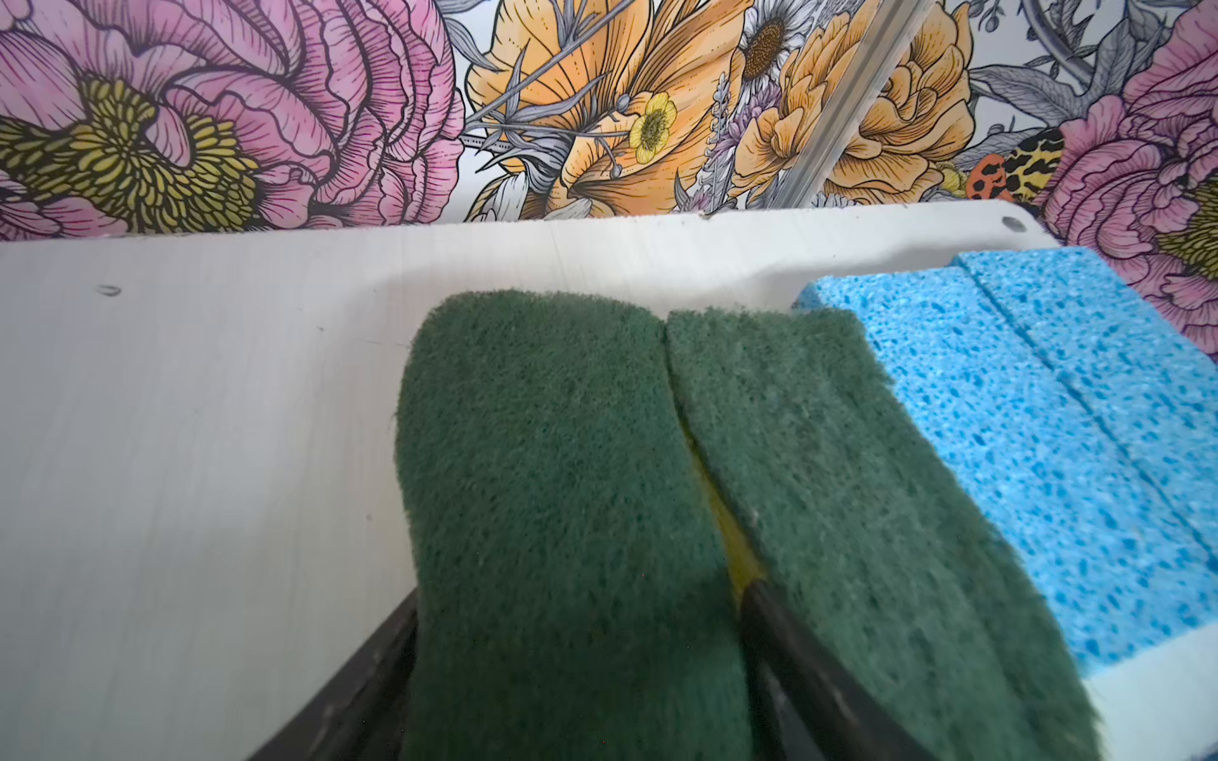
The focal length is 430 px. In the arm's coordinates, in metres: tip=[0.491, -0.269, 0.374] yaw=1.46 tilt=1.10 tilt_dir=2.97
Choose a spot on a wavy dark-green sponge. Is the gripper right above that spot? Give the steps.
Wavy dark-green sponge: pixel (890, 564)
Spot straight below the gripper: (584, 622)
Offset right in the image ≈ 0.065 m
Offset up in the image ≈ 0.008 m
Image right, in the arm's axes = (cos(yaw), sin(yaw)) = (cos(1.46), sin(1.46)) = (0.111, 0.994)
Image up, in the arm's axes = (-sin(yaw), cos(yaw)) = (-0.994, 0.111)
Move = offset right × image right + offset up × image up = 0.065 × (0.111, 0.994) + 0.008 × (-0.994, 0.111) = (-0.001, 0.065) m
Target = tip + move = (0.491, -0.269) + (-0.001, 0.065) = (0.490, -0.204) m
Length of the move = √((-0.001)² + 0.065²) = 0.065 m
Lined up (within 0.02 m)? 0.065 ≥ 0.02, so no
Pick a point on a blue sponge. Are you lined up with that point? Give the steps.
Blue sponge: pixel (1042, 439)
Spot straight below the gripper: (584, 622)
Offset right in the image ≈ 0.143 m
Offset up in the image ≈ 0.046 m
Image right, in the arm's axes = (cos(yaw), sin(yaw)) = (cos(1.46), sin(1.46)) = (0.111, 0.994)
Image up, in the arm's axes = (-sin(yaw), cos(yaw)) = (-0.994, 0.111)
Move = offset right × image right + offset up × image up = 0.143 × (0.111, 0.994) + 0.046 × (-0.994, 0.111) = (-0.030, 0.147) m
Target = tip + move = (0.491, -0.269) + (-0.030, 0.147) = (0.461, -0.122) m
Length of the move = √((-0.030)² + 0.147²) = 0.150 m
Lined up (within 0.02 m)? 0.150 ≥ 0.02, so no
